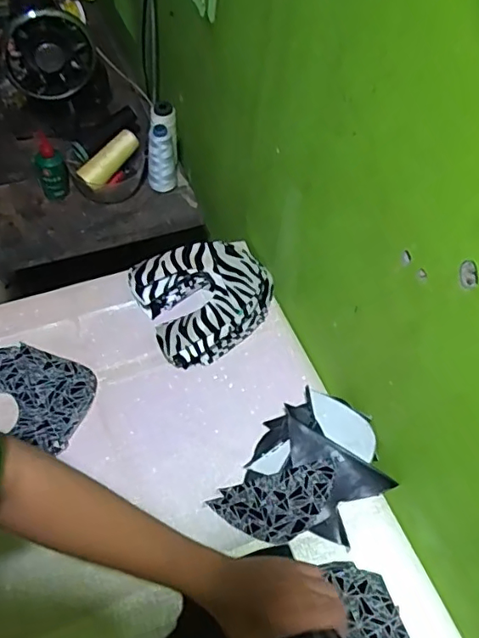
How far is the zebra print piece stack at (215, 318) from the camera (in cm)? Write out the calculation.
Edge pixels: (155, 336), (271, 277)
Physical size ≈ 18.3 cm
Size in pixels = √((271 − 155)² + (336 − 277)²) = 130 px
Focal length ≈ 560 px
Depth = focal length × physical size / size in pixels = 560 × 18.3 / 130 = 78.8 cm
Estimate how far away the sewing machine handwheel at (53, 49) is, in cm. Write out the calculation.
Edge pixels: (0, 54), (96, 54)
Physical size ≈ 14.6 cm
Size in pixels = 96 − 0 = 96 px
Depth = focal length × physical size / size in pixels = 560 × 14.6 / 96 = 85.2 cm
